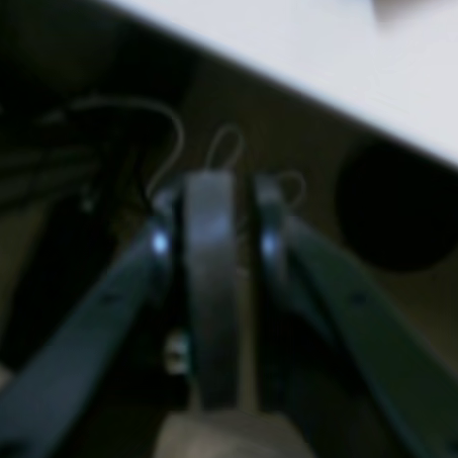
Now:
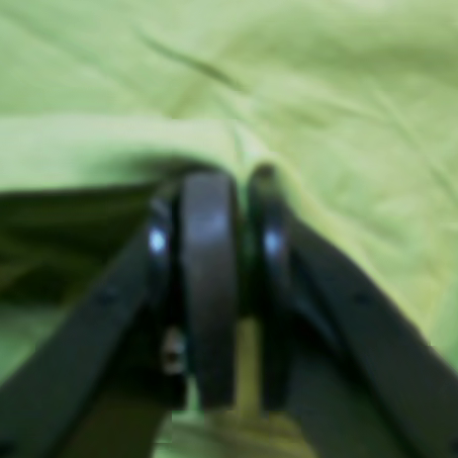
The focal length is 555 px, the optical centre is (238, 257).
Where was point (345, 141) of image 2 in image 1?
out of view
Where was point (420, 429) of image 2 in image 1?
on the gripper
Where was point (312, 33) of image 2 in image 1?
out of view
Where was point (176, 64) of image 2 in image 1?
out of view
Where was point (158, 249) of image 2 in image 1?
on the gripper
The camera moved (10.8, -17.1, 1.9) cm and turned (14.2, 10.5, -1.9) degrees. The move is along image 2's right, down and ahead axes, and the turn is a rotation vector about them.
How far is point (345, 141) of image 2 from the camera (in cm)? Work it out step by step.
In image 1: out of view, so can't triangulate
Depth ≈ 15.5 cm
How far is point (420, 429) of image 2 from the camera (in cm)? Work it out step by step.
In image 1: it moves with the camera, so can't triangulate
Depth ≈ 6.0 cm
